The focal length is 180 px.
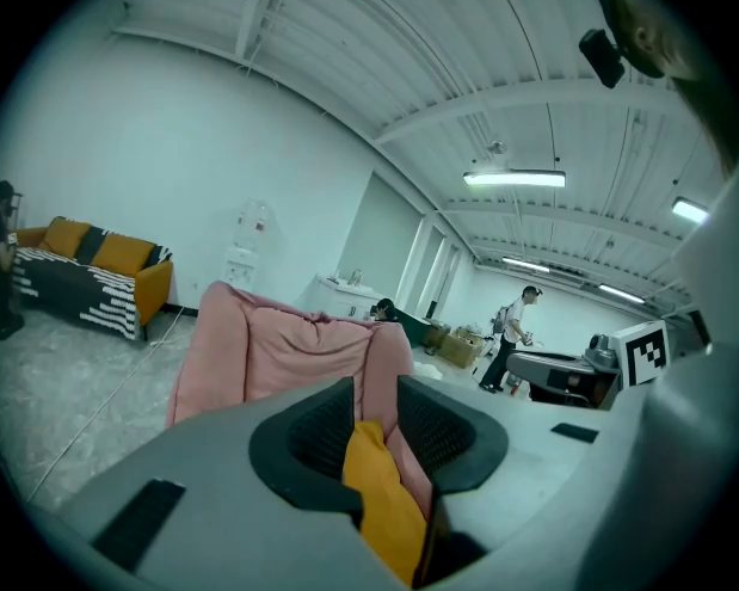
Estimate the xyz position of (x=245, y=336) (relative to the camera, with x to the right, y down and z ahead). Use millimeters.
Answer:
(-308, 103, 401)

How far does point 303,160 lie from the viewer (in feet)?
6.06

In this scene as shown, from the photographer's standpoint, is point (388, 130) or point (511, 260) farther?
point (511, 260)

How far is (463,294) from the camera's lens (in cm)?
534.1

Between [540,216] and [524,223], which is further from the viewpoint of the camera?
[524,223]

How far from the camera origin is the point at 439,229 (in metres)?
4.01

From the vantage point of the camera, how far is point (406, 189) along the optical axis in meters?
3.00

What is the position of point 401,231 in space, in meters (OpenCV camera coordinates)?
(0.627, -1.263, 3.390)

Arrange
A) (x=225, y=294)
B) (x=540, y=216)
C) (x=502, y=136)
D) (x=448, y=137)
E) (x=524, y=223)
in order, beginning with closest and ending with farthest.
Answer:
(x=225, y=294) < (x=502, y=136) < (x=448, y=137) < (x=540, y=216) < (x=524, y=223)

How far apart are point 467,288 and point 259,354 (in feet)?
19.71

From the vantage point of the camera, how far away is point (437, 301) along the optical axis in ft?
16.55

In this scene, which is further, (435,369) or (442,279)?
(442,279)

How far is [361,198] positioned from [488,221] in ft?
9.78

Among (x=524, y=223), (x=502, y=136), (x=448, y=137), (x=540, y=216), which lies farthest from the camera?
(x=524, y=223)

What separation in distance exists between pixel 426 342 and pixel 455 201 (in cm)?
312.3

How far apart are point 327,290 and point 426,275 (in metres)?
2.94

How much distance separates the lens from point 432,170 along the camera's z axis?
8.547 feet

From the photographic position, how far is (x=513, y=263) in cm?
420.5

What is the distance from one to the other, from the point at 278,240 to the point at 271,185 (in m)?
0.65

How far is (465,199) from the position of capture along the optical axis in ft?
10.23

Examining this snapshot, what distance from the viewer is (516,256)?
13.584 ft

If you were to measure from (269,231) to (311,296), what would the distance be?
1009 mm

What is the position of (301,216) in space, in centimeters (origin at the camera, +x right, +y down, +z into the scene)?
(-85.3, -97.4, 207.9)
